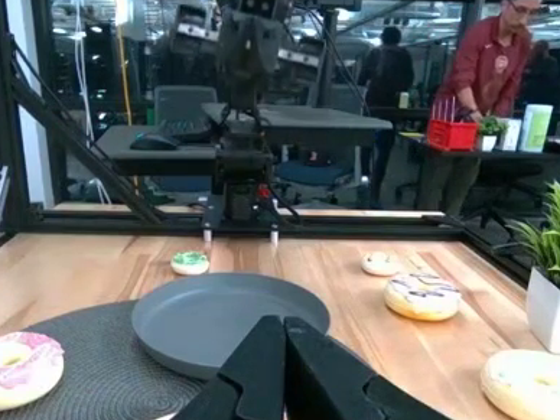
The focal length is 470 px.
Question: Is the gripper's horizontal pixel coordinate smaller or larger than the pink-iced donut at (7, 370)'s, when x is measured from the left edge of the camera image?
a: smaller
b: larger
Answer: b

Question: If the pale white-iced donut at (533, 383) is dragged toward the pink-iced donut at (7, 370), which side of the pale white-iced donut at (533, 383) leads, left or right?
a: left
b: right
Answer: a

